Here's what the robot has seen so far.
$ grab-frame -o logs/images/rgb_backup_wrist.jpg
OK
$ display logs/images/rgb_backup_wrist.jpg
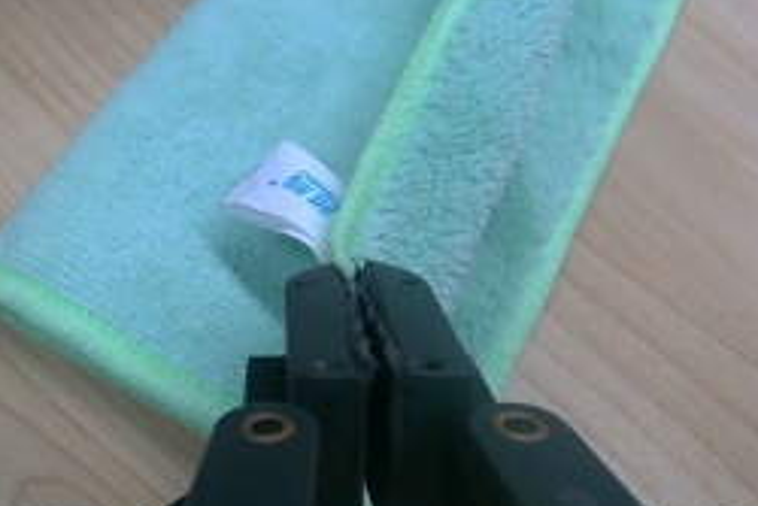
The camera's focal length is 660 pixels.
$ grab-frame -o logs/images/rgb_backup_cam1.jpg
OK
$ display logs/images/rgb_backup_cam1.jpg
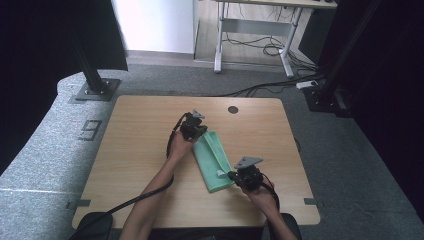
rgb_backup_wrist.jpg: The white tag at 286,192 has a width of 2.1 cm.
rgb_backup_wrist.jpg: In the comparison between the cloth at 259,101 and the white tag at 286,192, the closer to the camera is the white tag.
